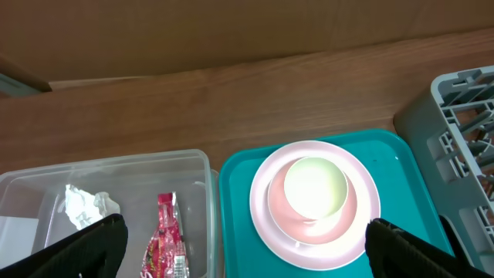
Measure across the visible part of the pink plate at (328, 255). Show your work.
Real size ≈ 18.3 cm
Edge pixels: (287, 262), (338, 148)
Size in the image = √((338 − 287)² + (262 − 148)²) = 125 px
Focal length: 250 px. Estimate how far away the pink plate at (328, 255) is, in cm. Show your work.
Depth = focal length × real size ÷ size in the image = 250 × 18.3 ÷ 125 = 36.6 cm
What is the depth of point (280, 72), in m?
0.489
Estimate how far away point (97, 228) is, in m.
0.078
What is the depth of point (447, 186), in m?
0.327
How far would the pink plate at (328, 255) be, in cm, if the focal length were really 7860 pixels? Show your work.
Depth = focal length × real size ÷ size in the image = 7860 × 18.3 ÷ 125 = 1150.7 cm
